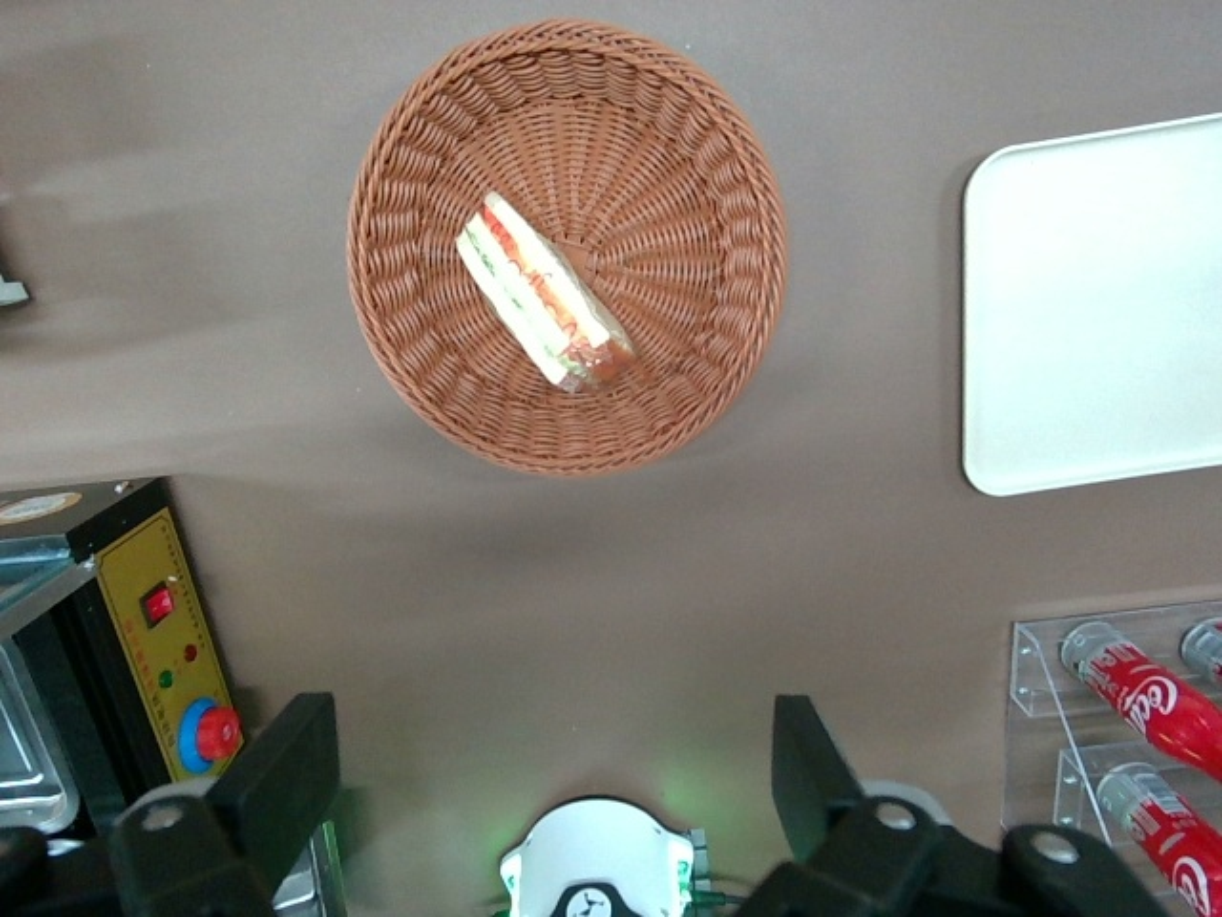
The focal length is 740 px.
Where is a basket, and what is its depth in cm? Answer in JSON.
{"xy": [617, 148], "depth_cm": 50.9}
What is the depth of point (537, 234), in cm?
48.1
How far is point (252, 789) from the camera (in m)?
0.11
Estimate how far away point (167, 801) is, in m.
0.11
